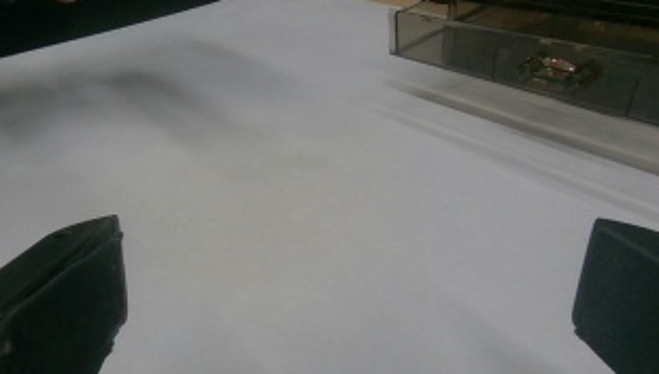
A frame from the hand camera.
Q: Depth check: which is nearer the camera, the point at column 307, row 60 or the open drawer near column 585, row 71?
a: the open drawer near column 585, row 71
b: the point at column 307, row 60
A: a
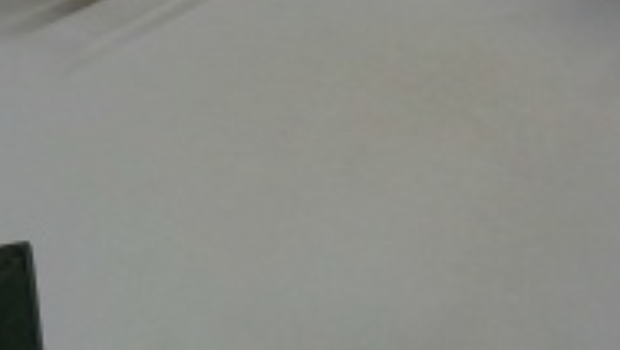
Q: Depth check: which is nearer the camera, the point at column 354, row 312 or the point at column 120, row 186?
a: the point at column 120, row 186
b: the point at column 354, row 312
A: b
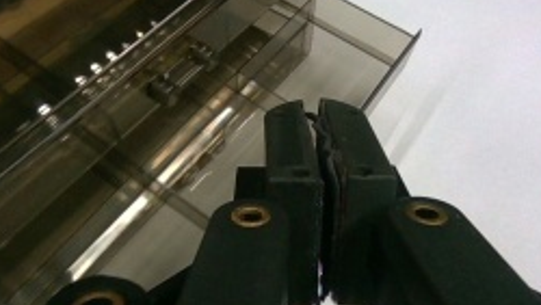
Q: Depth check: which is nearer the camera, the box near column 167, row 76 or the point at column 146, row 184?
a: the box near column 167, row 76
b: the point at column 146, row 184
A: a
